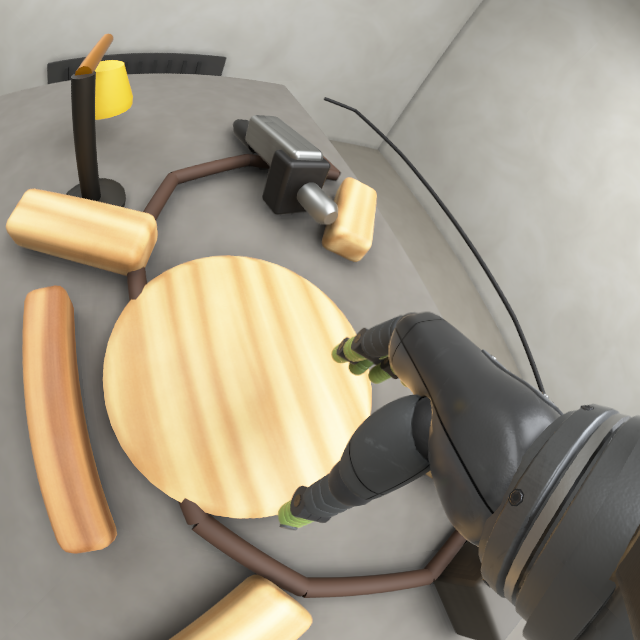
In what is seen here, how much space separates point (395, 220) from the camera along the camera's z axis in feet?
6.66

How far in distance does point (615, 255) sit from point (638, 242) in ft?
0.59

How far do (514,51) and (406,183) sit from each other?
4.916 feet

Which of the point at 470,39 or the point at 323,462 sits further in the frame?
the point at 470,39

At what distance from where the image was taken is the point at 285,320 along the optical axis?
0.33m

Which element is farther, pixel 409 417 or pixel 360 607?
pixel 360 607

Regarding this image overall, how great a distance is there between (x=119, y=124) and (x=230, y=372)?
20.82 inches

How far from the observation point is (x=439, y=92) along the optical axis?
185.8cm

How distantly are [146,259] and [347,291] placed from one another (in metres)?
0.26

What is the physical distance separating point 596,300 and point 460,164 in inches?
53.82

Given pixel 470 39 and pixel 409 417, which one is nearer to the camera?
pixel 409 417

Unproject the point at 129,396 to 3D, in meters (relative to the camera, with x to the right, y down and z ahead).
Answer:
(-0.164, 0.066, 0.223)

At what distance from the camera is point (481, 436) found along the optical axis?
2.62 inches

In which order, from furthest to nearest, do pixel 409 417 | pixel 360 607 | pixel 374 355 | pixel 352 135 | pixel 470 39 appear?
pixel 352 135 → pixel 470 39 → pixel 360 607 → pixel 374 355 → pixel 409 417

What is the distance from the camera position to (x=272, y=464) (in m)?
0.25

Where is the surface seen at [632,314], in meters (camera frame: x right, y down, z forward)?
(1.807, -0.032, 1.104)

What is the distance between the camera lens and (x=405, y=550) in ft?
0.89

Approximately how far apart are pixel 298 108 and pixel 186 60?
1314 mm

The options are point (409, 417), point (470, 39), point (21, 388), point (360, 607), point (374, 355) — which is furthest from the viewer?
point (470, 39)

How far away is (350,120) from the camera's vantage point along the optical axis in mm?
2162

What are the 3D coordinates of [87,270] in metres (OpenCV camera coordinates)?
(-0.268, -0.057, 0.278)

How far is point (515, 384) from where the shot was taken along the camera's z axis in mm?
75

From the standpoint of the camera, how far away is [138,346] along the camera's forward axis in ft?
0.81
